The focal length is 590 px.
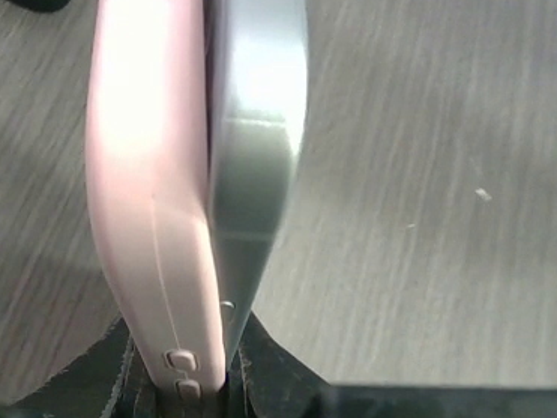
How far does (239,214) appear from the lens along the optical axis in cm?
6.2

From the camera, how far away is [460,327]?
285mm

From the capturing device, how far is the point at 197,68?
64 mm

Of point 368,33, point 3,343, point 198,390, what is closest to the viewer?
point 198,390

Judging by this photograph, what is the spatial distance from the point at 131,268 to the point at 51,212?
15.9 cm

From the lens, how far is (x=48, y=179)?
21.2 cm

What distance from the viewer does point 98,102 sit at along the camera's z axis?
0.198ft

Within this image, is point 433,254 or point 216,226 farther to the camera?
point 433,254

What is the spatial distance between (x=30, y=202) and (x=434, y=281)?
185 mm

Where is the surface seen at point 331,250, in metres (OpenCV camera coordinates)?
(0.022, 0.018, 0.263)

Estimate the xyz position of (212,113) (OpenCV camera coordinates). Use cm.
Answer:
(-0.7, -1.0, 6.2)

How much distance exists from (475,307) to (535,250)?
5.7 cm

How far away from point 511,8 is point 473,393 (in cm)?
39.4

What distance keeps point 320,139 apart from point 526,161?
0.13 meters

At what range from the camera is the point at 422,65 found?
33.0 centimetres

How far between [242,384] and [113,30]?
0.05m

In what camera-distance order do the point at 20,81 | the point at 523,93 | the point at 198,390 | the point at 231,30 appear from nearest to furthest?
the point at 231,30 → the point at 198,390 → the point at 20,81 → the point at 523,93

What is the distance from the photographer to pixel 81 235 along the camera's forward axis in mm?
211

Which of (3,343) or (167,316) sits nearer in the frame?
(167,316)

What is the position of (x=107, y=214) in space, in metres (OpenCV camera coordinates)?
(-0.018, 0.001, 0.060)

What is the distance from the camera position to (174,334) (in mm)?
74

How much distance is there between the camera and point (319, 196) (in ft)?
0.88

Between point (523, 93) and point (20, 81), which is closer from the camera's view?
point (20, 81)
